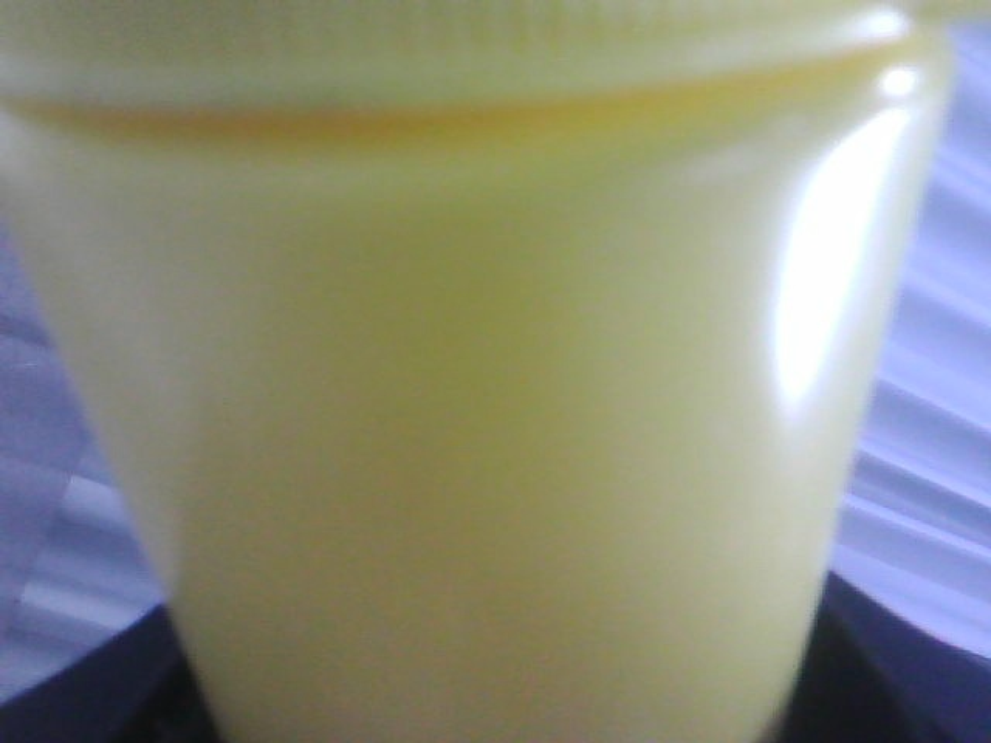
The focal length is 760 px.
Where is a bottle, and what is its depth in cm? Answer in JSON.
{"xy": [469, 316], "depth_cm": 9.9}
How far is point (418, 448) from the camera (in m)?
0.096
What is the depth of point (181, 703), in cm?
6.9
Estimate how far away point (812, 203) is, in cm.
13.7
